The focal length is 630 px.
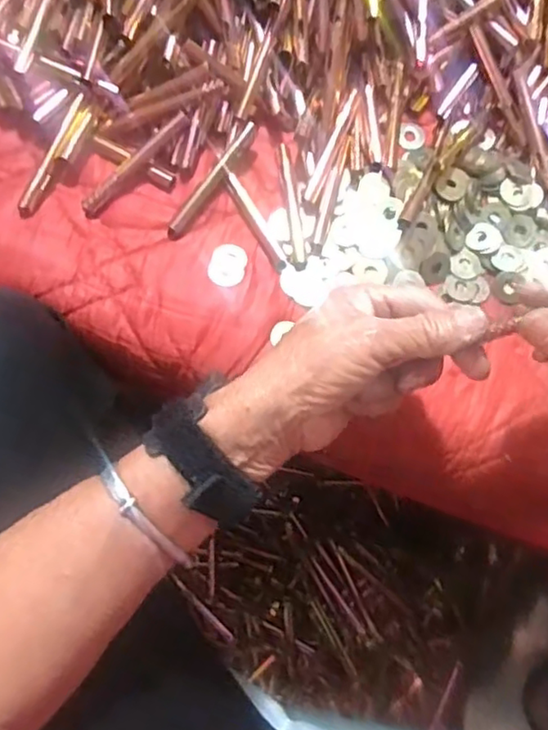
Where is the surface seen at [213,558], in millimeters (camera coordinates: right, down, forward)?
(-70, 225, 744)

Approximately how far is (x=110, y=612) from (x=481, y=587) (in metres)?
0.590

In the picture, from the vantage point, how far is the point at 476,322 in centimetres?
30.6

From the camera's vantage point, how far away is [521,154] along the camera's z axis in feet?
1.442

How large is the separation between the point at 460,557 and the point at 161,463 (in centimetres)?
57.3

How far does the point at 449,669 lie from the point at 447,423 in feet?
1.582

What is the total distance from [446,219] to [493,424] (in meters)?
0.139

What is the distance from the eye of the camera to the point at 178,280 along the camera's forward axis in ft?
1.336

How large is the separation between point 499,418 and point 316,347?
162 mm

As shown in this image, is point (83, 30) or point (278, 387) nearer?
point (278, 387)

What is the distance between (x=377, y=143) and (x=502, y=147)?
92 millimetres

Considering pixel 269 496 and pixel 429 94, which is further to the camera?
pixel 269 496

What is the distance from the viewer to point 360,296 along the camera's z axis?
0.329 m

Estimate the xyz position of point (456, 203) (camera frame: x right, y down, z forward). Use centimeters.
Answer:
(12.4, -11.0, 42.1)

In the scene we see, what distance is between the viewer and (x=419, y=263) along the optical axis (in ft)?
1.365

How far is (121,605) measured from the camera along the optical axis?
1.022 feet

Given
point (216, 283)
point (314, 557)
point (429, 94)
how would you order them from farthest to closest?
point (314, 557) → point (429, 94) → point (216, 283)

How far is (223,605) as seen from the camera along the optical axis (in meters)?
0.727

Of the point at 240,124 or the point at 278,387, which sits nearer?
the point at 278,387

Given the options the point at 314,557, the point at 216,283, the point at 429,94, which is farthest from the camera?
the point at 314,557

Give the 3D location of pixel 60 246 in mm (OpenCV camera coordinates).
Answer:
(-137, -76, 407)

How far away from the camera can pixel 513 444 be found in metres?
0.396

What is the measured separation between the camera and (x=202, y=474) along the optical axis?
0.981 ft
